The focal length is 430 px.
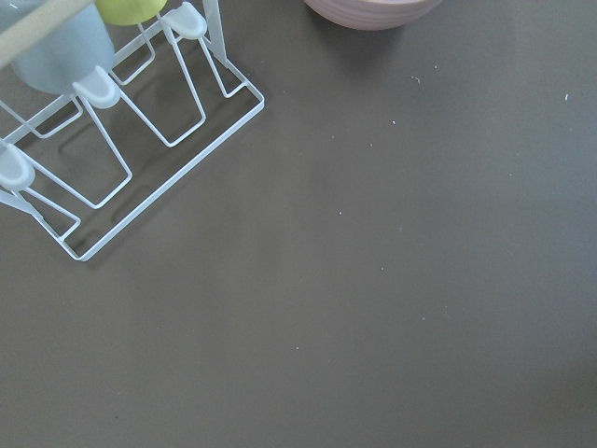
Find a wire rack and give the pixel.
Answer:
[112, 120]

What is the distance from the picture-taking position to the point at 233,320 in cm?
39.1

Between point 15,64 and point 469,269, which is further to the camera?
point 469,269

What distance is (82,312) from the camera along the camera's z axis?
1.249 ft

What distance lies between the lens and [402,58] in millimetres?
454

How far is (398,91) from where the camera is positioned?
44.7 cm

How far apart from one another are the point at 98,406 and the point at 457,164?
1.315 feet

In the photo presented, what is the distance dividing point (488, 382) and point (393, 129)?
25.8 cm

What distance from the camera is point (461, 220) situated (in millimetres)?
428

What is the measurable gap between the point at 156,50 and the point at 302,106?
15.4 centimetres

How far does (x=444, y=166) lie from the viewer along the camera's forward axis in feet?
1.432

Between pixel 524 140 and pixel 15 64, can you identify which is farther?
pixel 524 140

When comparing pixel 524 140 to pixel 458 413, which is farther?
pixel 524 140

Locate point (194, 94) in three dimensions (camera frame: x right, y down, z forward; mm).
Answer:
(-88, -111, 364)

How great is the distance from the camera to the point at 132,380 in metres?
0.375

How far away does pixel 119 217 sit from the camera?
0.398 meters

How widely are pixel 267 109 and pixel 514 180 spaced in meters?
0.260

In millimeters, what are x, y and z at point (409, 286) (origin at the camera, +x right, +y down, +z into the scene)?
(105, 56, 412)
